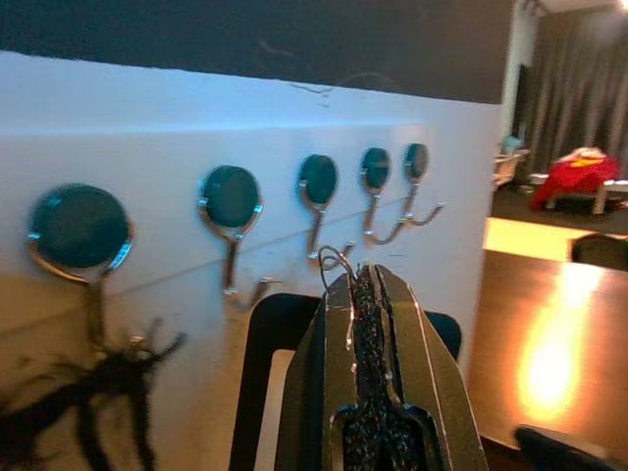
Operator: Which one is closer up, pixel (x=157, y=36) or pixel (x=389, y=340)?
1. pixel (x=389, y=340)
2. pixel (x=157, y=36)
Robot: 1.
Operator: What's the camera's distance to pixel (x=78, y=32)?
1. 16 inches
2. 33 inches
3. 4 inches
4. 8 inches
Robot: 3.
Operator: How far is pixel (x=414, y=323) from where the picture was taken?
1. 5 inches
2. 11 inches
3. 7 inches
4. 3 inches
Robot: 4.
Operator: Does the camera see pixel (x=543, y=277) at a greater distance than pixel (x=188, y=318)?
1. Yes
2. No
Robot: 1.
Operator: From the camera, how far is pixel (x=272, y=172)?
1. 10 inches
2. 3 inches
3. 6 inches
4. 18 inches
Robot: 3.
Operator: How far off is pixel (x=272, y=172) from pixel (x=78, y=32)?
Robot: 3 inches.
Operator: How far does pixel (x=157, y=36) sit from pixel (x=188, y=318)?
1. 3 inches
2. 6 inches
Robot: 1.
